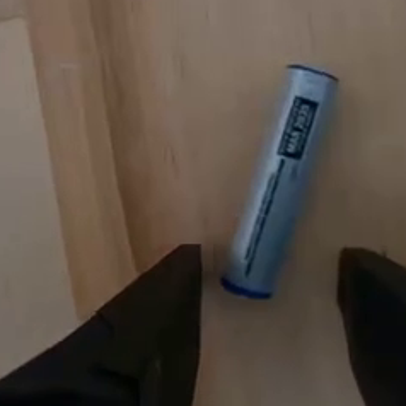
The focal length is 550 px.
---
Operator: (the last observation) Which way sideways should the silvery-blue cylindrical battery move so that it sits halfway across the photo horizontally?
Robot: left
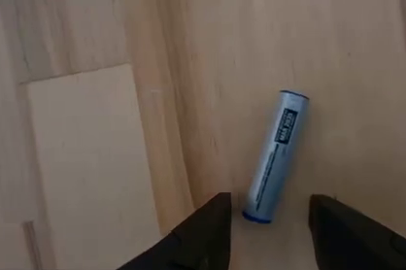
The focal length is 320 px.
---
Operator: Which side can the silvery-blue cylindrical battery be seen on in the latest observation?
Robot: right
